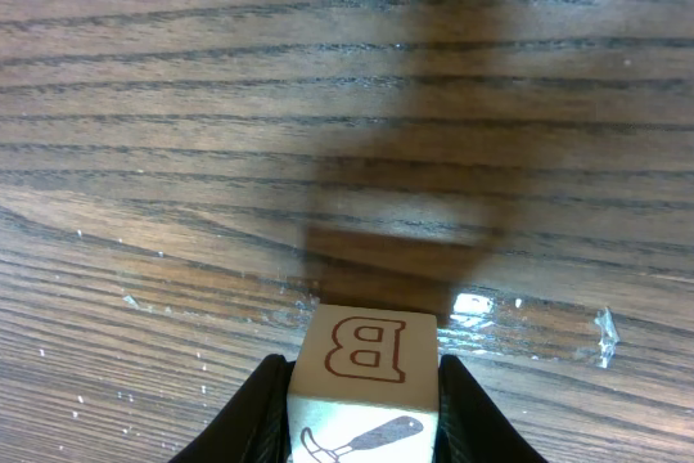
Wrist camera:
jaw alignment to the pale wooden cube at (364, 354) = right by 0.004 meters, up by 0.010 meters
